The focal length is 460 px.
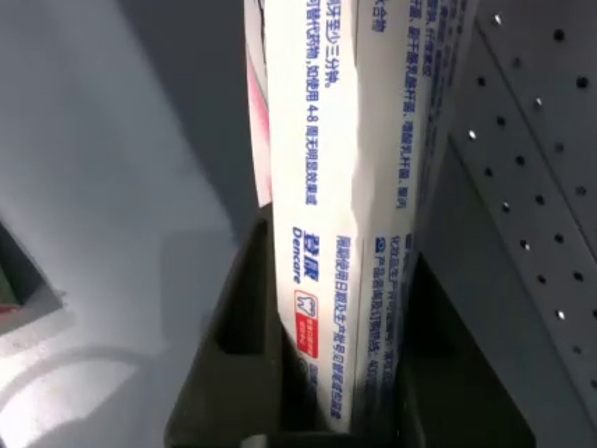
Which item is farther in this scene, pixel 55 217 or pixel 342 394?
pixel 55 217

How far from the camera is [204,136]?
0.253 metres

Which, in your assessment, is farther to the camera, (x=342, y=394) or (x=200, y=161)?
(x=200, y=161)

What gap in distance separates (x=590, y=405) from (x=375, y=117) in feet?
1.100

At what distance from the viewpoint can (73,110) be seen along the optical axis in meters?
0.229

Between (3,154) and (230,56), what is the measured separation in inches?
5.18

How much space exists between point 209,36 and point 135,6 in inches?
1.69

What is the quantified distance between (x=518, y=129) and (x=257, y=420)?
0.264m

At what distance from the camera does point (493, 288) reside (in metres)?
0.304

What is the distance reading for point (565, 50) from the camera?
248mm

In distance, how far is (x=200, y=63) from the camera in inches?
10.35

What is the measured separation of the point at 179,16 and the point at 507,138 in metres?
0.208

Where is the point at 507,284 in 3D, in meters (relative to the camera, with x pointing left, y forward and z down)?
(-0.137, 0.309, 0.040)

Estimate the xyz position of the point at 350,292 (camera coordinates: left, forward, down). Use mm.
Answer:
(-8, 74, 11)

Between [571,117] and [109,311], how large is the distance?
0.258m

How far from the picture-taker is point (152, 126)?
0.243m

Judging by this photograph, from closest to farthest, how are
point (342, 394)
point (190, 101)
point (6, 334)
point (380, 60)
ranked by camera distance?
point (380, 60) < point (342, 394) < point (6, 334) < point (190, 101)

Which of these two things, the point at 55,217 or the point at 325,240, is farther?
the point at 55,217

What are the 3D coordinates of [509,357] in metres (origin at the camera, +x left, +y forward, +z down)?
(-0.134, 0.298, 0.086)

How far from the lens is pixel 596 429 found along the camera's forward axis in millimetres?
313

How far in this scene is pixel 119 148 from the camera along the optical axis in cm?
23.3

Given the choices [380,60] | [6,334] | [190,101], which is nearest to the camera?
[380,60]

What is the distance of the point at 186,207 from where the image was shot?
0.782ft
